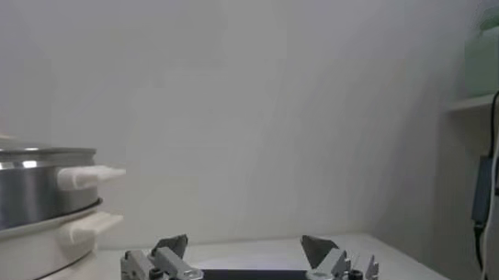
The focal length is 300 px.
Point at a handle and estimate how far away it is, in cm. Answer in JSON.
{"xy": [84, 229], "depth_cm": 33.3}
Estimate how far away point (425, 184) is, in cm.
72.2
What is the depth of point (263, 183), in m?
0.696
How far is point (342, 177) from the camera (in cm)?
70.7
